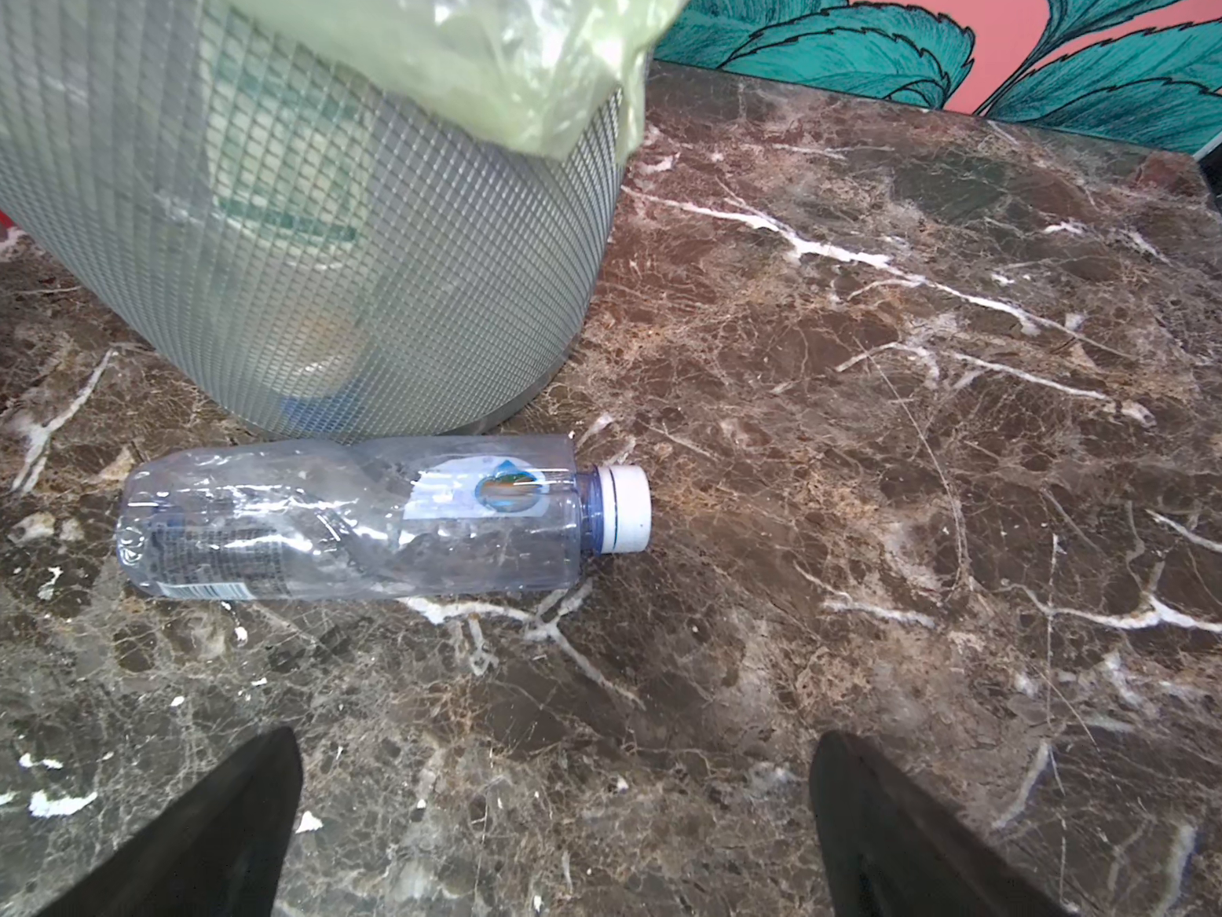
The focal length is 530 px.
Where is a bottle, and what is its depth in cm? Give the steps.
Location: (429, 515)
Edges: (119, 525), (650, 511)
Apparent size = sqrt((650 - 119)^2 + (525 - 511)^2) = 531 px
Actual size: about 17.8 cm
Depth = focal length * actual size / apparent size = 530 * 17.8 / 531 = 17.8 cm
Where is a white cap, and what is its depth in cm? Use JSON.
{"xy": [623, 479], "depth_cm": 19.6}
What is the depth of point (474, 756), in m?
0.196
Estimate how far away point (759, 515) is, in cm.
24.2
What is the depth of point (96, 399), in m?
0.244
